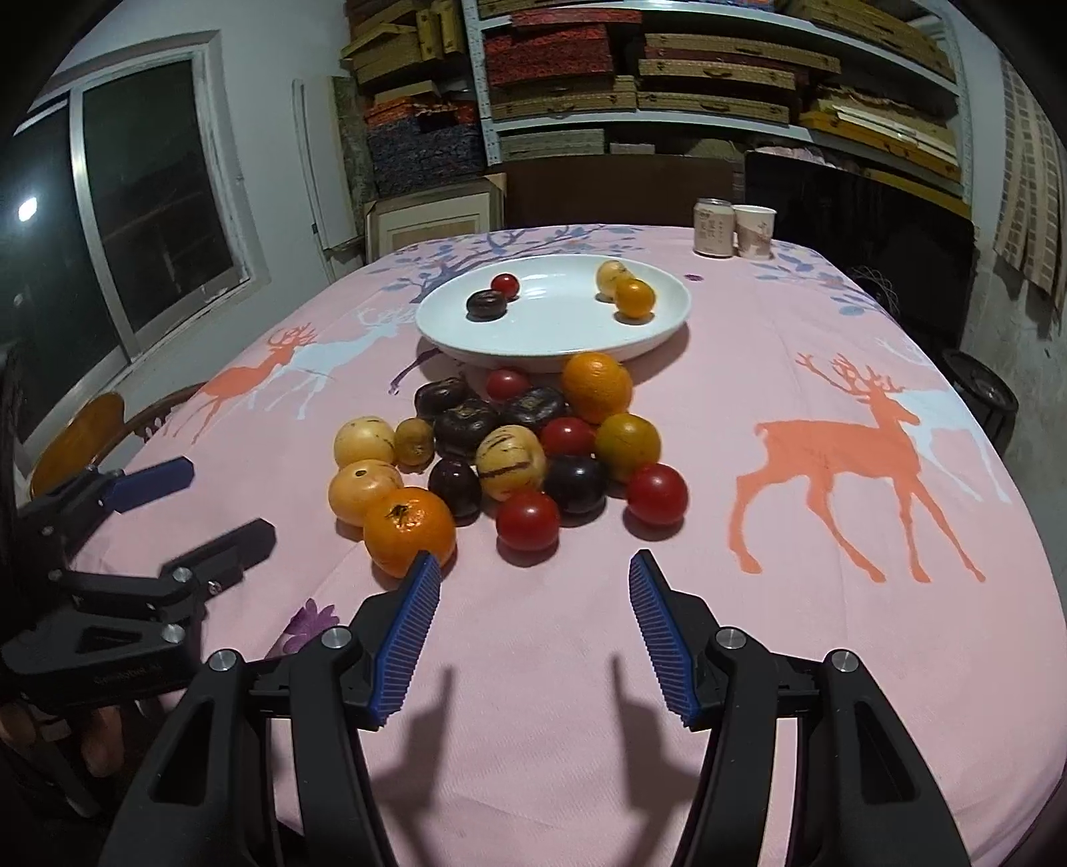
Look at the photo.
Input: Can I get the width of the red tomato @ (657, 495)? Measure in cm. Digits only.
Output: 3.0
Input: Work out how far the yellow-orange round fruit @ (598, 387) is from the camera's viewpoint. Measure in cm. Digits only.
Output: 24.3
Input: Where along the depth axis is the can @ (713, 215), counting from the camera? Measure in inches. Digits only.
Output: 19.6
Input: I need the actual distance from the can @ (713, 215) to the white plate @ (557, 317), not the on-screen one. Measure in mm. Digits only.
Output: 350
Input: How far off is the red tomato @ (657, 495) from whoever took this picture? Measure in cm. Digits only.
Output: 18.7
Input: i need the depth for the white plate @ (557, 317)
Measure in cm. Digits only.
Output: 38.5
